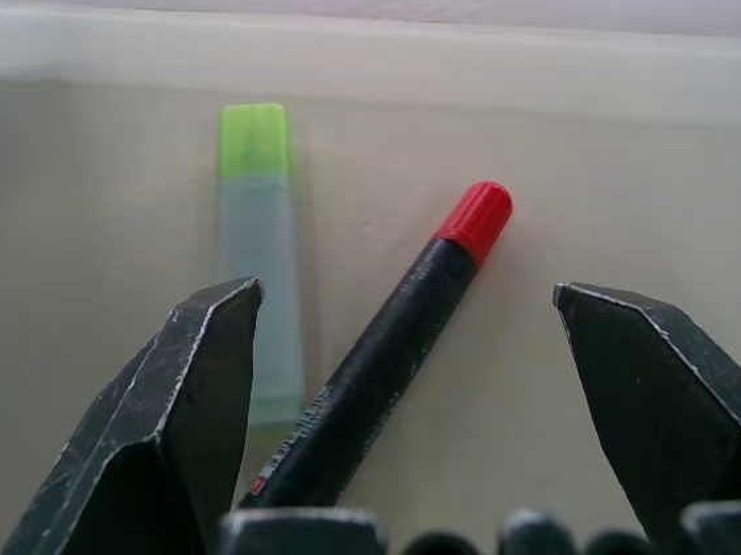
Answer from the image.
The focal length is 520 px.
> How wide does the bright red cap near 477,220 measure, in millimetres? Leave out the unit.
15
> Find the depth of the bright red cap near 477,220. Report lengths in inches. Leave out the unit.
6.2
